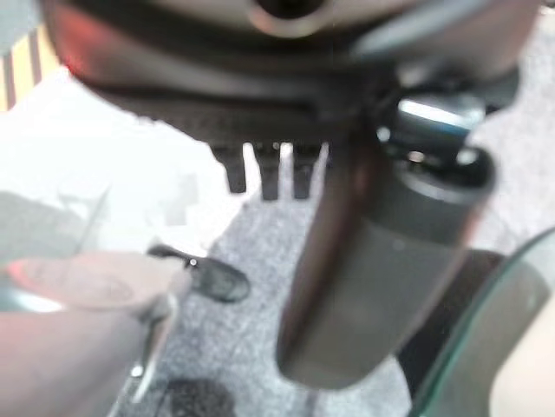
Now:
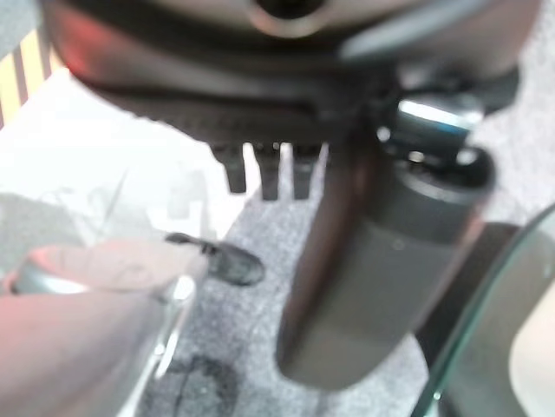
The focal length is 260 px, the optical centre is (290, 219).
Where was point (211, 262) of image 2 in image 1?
[194, 277]
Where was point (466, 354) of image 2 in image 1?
[446, 392]
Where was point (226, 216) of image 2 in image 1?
[213, 230]
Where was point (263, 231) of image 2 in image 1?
[250, 247]
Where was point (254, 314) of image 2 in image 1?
[237, 333]
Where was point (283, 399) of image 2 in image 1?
out of view
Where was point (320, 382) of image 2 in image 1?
on the gripper
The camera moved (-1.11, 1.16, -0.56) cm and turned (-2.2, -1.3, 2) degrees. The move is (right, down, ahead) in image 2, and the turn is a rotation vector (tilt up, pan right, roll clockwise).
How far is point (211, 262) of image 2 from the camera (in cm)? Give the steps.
Match in image 1: (194, 277)
Lens distortion: small
Without the rotation = (194, 277) rotated by (2.2, 1.3, -2) degrees = (203, 269)
Parallax in x = 203 − 211 = -8 px, too small to triangulate
Depth ≈ 44.1 cm
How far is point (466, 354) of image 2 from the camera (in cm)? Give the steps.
Match in image 1: (446, 392)
Lens distortion: small
Without the rotation = (446, 392) rotated by (2.2, 1.3, -2) degrees = (456, 375)
Parallax in y = 375 − 354 = 21 px
Pixels from centre = 375 − 219 = 156 px
Depth = (focal length × move down − pixels from centre × move ahead) / parallax = (260 × 1.16 − 156 × (-0.56)) / 21 = (301.6 − (-87.36)) / 21 = 388.96 / 21 = 18.5 cm
